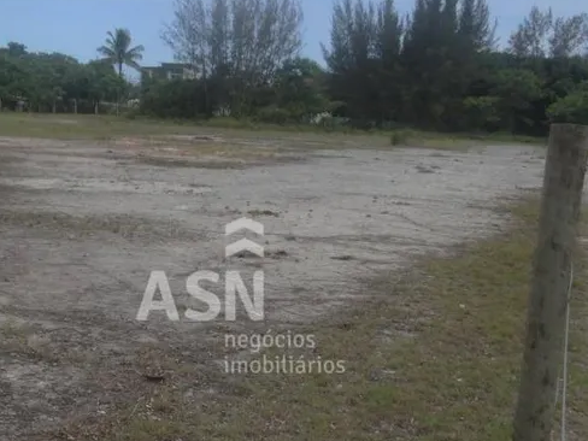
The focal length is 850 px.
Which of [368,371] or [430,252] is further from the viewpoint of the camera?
[430,252]

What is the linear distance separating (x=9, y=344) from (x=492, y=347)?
3.22 meters

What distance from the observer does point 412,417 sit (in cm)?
446

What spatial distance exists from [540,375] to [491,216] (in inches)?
502

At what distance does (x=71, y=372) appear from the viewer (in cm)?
474

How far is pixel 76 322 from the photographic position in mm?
5829

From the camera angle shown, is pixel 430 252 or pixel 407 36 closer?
pixel 430 252

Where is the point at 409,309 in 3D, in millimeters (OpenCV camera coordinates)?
(923, 719, 6944)

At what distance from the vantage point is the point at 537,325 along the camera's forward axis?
207 centimetres

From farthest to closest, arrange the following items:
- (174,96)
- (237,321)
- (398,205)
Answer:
(174,96), (398,205), (237,321)

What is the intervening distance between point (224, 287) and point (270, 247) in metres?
2.33

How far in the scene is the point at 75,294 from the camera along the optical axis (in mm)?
6693

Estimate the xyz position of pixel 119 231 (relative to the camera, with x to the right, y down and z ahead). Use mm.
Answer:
(-2103, 136, 10099)

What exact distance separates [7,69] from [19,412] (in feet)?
221

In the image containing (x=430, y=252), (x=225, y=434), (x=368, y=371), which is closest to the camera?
(x=225, y=434)

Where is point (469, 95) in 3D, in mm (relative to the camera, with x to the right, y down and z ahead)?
(12717, -9073, 64147)

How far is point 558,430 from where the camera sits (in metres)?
4.40

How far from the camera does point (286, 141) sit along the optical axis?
42.1 m

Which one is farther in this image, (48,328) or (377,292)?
(377,292)

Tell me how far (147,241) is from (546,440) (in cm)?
776

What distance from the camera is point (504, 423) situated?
4.45 meters

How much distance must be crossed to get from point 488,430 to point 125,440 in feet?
5.97

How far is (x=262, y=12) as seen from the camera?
64.2 m
